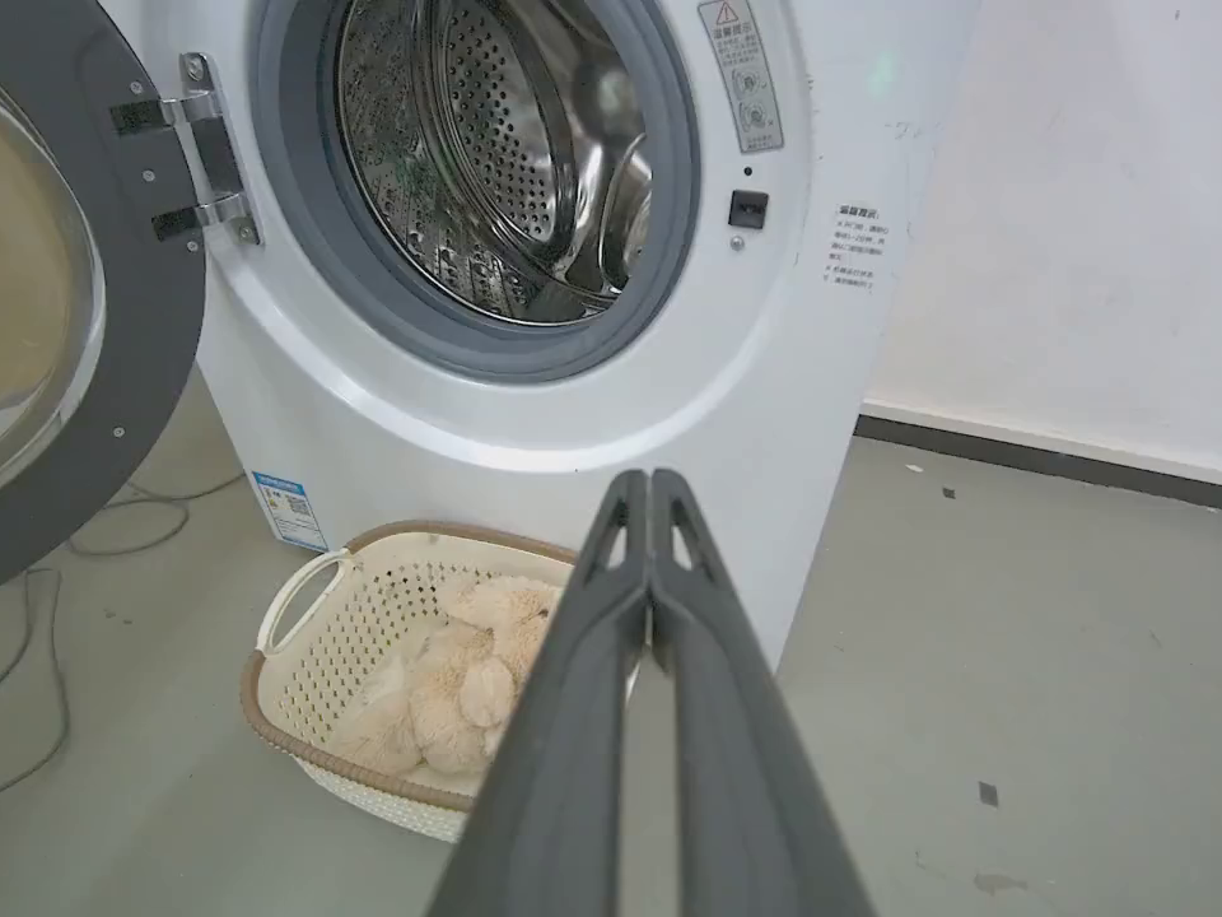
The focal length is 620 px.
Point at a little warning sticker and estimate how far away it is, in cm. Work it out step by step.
Location: (858, 243)
Opposite edges: (849, 285), (866, 206)
Span in the image = √((866 - 849)² + (285 - 206)²) = 81 px
Actual span ≈ 4.5 cm
Distance = focal length · actual span / span in the image = 620 · 4.5 / 81 = 34.4 cm
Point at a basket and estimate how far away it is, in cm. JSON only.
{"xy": [371, 615], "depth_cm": 63.1}
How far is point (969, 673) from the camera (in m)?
0.699
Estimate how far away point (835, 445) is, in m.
0.457
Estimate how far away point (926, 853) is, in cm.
54.7
